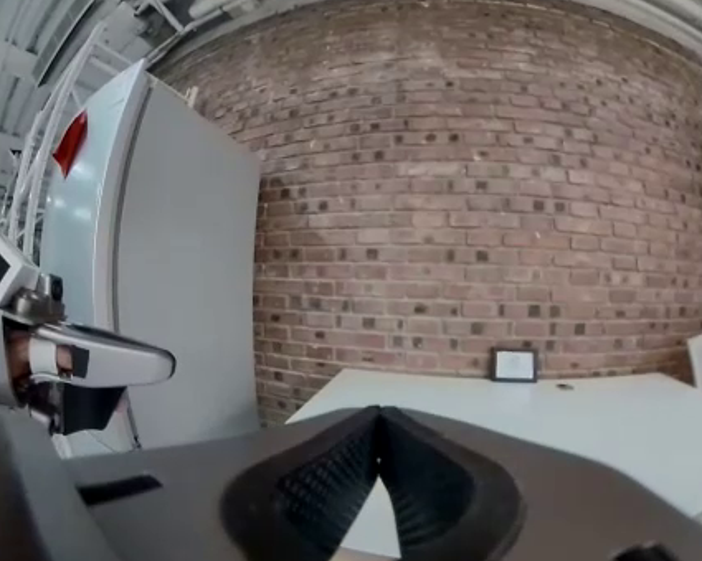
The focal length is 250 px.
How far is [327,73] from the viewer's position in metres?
0.899

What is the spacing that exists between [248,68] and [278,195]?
799mm

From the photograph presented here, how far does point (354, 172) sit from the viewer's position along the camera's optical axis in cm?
86.1

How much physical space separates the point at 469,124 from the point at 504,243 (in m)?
0.451

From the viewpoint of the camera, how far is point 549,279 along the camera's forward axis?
66.7 cm

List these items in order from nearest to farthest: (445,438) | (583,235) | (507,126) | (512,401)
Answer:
1. (445,438)
2. (512,401)
3. (583,235)
4. (507,126)

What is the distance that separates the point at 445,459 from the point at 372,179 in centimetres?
88.3

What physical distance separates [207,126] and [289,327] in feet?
2.360

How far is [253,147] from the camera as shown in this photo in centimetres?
99.4

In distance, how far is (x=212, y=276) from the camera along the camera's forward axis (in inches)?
27.72

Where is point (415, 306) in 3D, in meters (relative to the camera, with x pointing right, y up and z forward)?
(0.213, -0.086, 0.800)

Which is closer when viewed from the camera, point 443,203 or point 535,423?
point 535,423

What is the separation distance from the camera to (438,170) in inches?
30.49

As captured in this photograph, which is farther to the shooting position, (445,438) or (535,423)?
(535,423)

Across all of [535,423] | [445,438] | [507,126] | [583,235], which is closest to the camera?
[445,438]

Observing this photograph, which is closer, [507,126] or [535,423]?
[535,423]

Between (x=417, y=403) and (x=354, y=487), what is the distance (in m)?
0.592

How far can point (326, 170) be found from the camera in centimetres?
89.2

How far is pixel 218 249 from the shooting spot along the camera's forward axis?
2.381ft

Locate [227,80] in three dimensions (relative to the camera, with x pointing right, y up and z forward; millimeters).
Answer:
(-691, 1055, 1072)

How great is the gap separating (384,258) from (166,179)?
663mm

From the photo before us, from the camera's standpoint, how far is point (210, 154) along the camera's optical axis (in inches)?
25.40

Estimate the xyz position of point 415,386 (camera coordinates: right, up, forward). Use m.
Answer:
(0.190, -0.327, 0.702)
